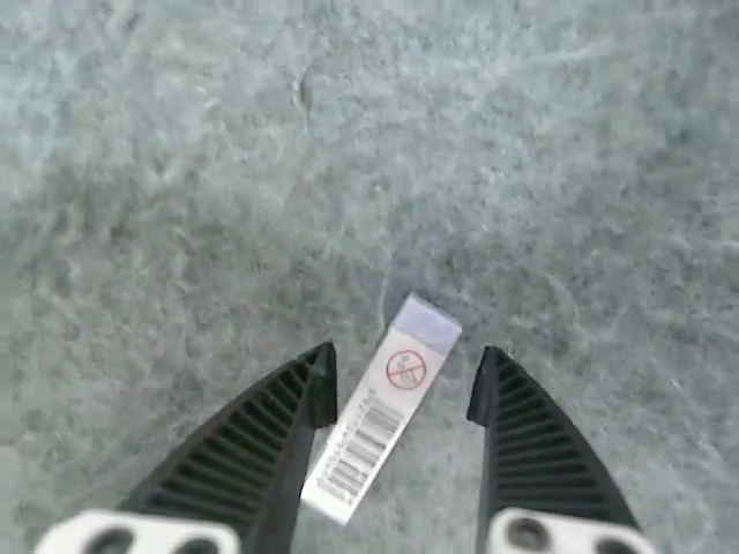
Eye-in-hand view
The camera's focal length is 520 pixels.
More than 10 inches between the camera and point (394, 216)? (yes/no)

no

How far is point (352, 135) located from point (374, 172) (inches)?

They're about 0.5 inches apart.

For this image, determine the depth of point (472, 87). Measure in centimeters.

Roughly 14.6 centimeters.

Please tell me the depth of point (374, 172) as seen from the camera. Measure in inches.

I'd estimate 5.9 inches.

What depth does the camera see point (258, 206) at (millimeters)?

Around 155 millimeters.

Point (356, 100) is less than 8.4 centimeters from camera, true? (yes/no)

no

